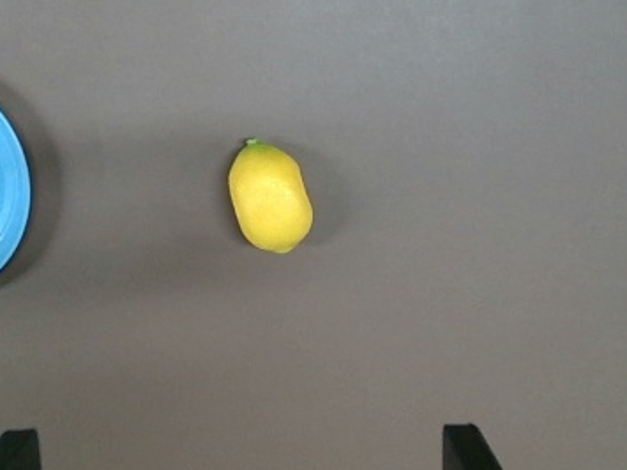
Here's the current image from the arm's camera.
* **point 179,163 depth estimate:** 56 cm
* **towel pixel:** No towel in view
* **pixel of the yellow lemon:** 269,197
